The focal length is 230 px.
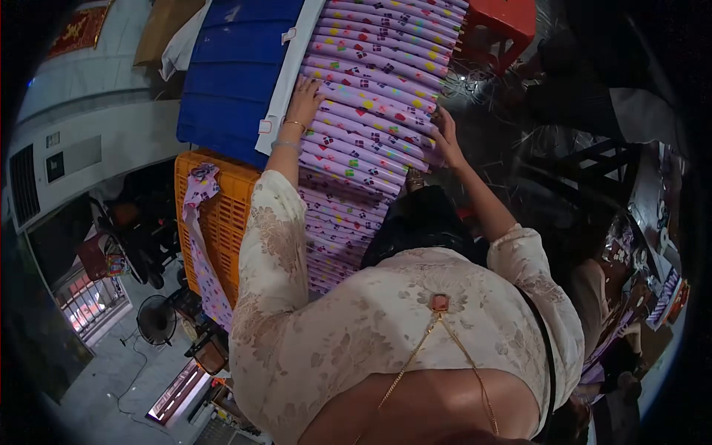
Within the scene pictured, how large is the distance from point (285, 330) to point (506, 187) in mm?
1365

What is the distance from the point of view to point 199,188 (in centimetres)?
51.4

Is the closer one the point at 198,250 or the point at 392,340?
the point at 392,340

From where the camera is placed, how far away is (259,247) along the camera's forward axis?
27.1 centimetres

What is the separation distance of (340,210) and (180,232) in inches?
26.17

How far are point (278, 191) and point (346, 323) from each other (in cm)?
22.4

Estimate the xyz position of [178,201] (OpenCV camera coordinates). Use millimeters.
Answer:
(-621, -93, 653)

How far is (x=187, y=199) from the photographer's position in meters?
0.501

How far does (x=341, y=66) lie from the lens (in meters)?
0.467

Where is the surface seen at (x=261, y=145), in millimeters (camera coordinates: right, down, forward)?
(-201, -186, 470)

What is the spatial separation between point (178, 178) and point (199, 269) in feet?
1.102

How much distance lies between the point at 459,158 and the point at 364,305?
0.379 meters

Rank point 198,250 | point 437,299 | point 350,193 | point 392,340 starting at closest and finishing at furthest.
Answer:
point 392,340
point 437,299
point 198,250
point 350,193

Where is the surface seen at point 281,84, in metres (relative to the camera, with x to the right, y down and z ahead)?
(-0.147, -0.309, 0.410)

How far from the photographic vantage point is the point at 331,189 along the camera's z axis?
0.894 metres

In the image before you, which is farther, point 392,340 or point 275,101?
point 275,101

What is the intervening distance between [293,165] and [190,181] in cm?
37.6

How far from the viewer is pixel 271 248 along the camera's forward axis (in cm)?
27.1

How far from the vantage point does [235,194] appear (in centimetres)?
57.7

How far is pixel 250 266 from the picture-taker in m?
0.257

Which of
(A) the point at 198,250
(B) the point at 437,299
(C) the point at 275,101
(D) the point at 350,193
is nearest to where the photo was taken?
(B) the point at 437,299

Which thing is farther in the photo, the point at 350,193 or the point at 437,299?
the point at 350,193

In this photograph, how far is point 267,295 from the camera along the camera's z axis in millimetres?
228
